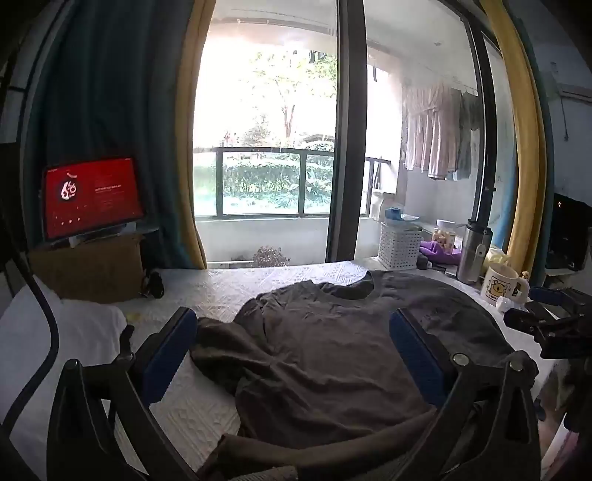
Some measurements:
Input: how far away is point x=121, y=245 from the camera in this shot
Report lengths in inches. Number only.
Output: 13.2
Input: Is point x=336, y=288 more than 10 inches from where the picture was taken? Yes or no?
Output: Yes.
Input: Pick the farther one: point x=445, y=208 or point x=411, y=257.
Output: point x=445, y=208
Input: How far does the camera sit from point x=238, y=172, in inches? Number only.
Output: 73.4
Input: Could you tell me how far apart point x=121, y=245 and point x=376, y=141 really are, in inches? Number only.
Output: 95.8
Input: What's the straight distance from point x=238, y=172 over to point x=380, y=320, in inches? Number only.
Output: 70.3
